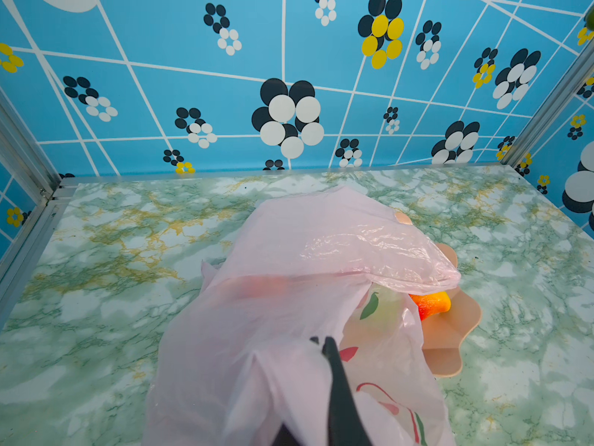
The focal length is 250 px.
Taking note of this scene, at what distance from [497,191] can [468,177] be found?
0.078m

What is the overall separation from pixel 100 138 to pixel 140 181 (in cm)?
9.4

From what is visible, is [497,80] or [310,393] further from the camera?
[497,80]

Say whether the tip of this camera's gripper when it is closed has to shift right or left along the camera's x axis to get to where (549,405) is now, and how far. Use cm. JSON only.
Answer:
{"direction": "right", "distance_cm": 33.9}

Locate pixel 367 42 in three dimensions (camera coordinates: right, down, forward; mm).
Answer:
(137, -325, 450)

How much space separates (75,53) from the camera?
1.305 feet

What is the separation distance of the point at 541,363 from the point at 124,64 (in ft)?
2.589

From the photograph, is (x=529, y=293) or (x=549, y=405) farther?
(x=529, y=293)

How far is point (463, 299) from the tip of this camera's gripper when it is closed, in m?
0.356

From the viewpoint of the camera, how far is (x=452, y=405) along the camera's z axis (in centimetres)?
32.2

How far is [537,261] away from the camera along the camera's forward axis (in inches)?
18.94

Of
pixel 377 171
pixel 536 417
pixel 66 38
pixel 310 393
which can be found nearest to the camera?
pixel 310 393

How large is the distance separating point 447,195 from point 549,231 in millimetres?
245

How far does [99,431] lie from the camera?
11.57 inches

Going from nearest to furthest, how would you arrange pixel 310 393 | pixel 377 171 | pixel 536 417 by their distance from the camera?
pixel 310 393, pixel 536 417, pixel 377 171

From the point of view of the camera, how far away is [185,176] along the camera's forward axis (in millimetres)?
550

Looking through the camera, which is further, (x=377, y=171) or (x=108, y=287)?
(x=377, y=171)

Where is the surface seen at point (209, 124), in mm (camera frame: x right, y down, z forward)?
(-172, -188, 511)

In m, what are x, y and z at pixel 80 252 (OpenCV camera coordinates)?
(-0.325, 0.040, 0.416)

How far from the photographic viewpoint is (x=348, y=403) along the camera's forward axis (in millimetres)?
66

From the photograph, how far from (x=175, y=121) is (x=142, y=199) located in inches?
5.92

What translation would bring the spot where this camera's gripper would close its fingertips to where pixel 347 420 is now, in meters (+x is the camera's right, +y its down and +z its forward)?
(0.004, -0.001, -0.035)

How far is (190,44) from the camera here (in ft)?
1.348

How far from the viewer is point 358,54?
463 mm

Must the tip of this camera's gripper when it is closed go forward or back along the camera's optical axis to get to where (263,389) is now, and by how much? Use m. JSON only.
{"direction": "back", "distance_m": 0.021}

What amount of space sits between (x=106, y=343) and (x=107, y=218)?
206mm

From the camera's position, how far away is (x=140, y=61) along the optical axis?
1.369 ft
